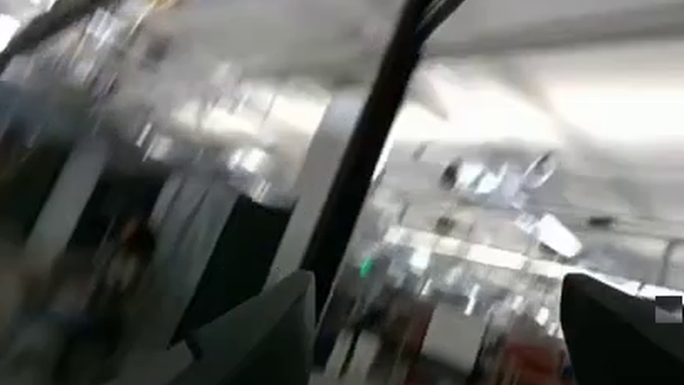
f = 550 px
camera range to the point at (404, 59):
24.8 inches
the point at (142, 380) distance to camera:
2.6 inches
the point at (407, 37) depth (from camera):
25.3 inches
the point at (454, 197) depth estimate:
160.9 inches
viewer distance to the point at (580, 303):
3.6 inches
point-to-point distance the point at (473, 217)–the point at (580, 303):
160.5 inches
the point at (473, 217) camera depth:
159.5 inches
